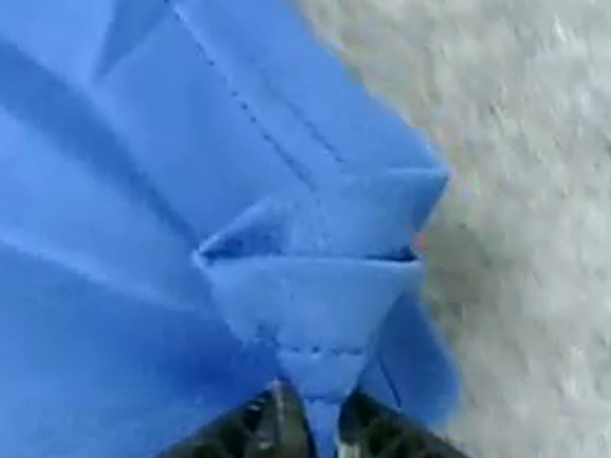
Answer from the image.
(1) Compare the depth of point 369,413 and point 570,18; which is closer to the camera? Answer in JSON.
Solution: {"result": "point 369,413"}
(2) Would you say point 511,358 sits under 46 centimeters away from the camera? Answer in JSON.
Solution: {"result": true}
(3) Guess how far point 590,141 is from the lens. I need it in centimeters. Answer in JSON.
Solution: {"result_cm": 19.9}
